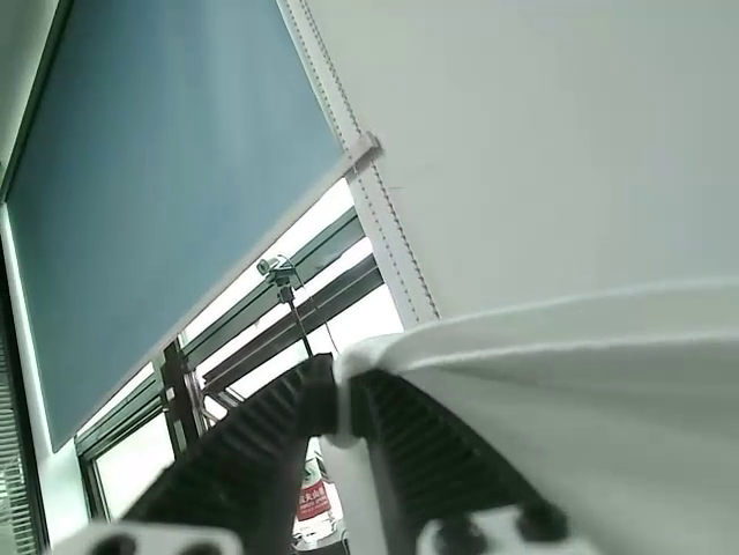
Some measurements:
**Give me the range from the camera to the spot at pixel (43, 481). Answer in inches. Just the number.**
72

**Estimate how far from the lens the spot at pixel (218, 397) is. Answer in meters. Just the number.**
1.37

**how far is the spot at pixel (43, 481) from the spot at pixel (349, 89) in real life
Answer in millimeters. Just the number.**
1843

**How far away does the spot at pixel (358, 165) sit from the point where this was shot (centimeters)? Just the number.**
71

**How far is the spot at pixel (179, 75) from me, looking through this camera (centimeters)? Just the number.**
113

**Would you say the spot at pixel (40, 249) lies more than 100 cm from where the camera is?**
Yes

